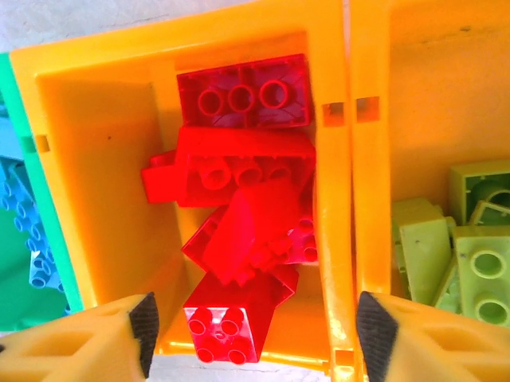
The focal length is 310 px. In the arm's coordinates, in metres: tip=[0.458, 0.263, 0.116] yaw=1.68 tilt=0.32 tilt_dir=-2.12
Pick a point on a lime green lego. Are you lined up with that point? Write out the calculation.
Lime green lego: at (422, 247)
Where the gripper would land: (286, 238)
Gap right in the picture ≈ 0.059 m
Gap up in the picture ≈ -0.002 m
Picture right, in the arm's axes = (cos(yaw), sin(yaw)) = (cos(1.68), sin(1.68)) = (-0.109, 0.994)
Picture up, in the arm's axes = (-sin(yaw), cos(yaw)) = (-0.994, -0.109)
Move = gap right * picture right + gap up * picture up = 0.059 * (-0.109, 0.994) + (-0.002) * (-0.994, -0.109) = (-0.004, 0.059) m
New position = tip + move = (0.458, 0.263) + (-0.004, 0.059) = (0.454, 0.322) m
Length of the move = sqrt((-0.004)^2 + 0.059^2) = 0.059 m
Lined up (within 0.02 m)? 0.059 >= 0.02, so no
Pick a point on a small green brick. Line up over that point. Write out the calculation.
Small green brick: at (488, 214)
Where the gripper would land: (286, 238)
Gap right in the picture ≈ 0.083 m
Gap up in the picture ≈ 0.013 m
Picture right, in the arm's axes = (cos(yaw), sin(yaw)) = (cos(1.68), sin(1.68)) = (-0.109, 0.994)
Picture up, in the arm's axes = (-sin(yaw), cos(yaw)) = (-0.994, -0.109)
Move = gap right * picture right + gap up * picture up = 0.083 * (-0.109, 0.994) + 0.013 * (-0.994, -0.109) = (-0.022, 0.081) m
New position = tip + move = (0.458, 0.263) + (-0.022, 0.081) = (0.436, 0.344) m
Length of the move = sqrt((-0.022)^2 + 0.081^2) = 0.084 m
Already lined up (within 0.02 m)? 0.084 >= 0.02, so no
